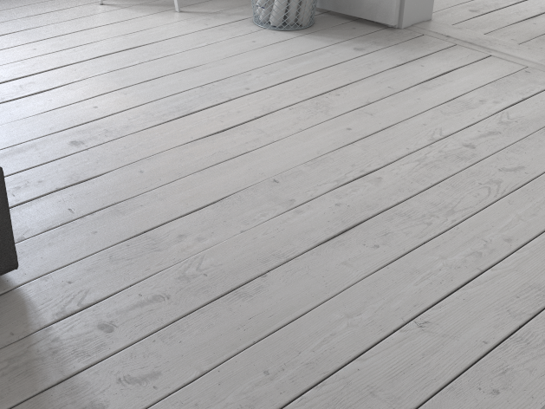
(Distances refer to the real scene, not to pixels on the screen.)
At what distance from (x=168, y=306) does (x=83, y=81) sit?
4.71 feet

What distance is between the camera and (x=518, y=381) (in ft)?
5.30

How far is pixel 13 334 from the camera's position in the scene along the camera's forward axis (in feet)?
5.53

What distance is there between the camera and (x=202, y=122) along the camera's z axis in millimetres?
2644

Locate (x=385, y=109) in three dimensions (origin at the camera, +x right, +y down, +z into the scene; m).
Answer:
(0.40, -0.34, 2.77)

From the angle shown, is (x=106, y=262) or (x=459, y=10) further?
(x=459, y=10)

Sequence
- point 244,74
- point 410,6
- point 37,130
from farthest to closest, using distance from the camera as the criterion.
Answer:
point 410,6
point 244,74
point 37,130

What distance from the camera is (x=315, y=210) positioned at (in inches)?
85.0

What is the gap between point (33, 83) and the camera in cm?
291

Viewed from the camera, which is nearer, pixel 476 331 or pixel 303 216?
pixel 476 331

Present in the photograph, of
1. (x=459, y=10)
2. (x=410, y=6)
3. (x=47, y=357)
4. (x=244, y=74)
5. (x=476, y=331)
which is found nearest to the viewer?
(x=47, y=357)

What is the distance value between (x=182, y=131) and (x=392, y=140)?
701 millimetres

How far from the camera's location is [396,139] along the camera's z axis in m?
2.57

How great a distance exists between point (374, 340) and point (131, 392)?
54 cm

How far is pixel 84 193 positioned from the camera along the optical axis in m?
2.21

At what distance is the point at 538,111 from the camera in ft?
9.15

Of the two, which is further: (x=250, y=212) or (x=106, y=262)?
(x=250, y=212)

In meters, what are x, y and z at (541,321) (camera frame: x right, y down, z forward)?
(0.61, 0.26, 1.78)

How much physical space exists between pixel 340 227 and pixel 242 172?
41cm

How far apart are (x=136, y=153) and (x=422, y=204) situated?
0.90m

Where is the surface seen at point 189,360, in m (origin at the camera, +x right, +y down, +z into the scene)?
(-0.18, 0.33, 1.64)

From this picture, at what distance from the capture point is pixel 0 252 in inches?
70.0

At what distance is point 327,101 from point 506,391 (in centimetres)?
147
